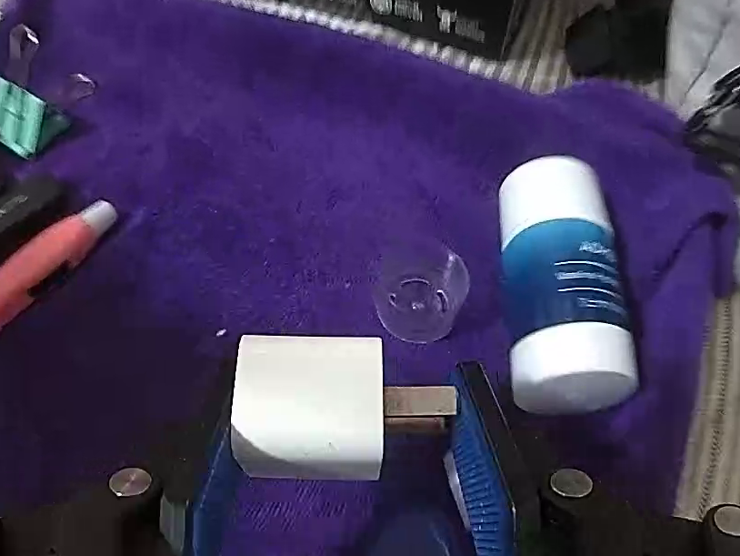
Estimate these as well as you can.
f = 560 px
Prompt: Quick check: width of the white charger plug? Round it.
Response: 3 centimetres.

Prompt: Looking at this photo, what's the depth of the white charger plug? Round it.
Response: 10 centimetres.

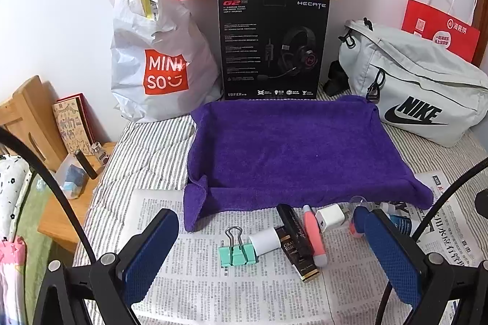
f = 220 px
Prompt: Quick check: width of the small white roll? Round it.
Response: 3 centimetres.

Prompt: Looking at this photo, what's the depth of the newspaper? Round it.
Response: 20 centimetres.

